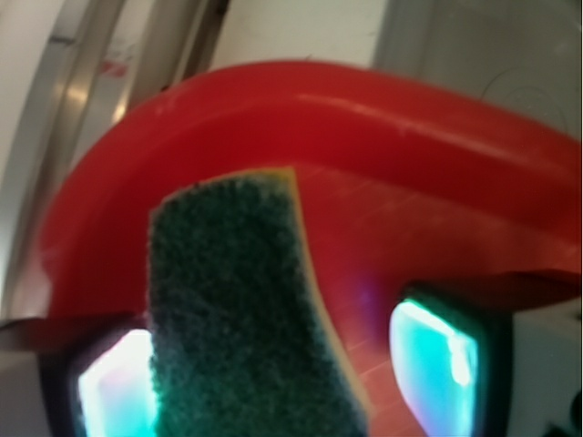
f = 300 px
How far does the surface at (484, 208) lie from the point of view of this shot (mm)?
Roughly 63 millimetres.
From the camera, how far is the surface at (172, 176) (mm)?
The camera is 63 millimetres from the surface at (172, 176).
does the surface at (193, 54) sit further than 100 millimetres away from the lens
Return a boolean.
False
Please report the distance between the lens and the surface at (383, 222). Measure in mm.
Roughly 66 millimetres from the viewpoint.
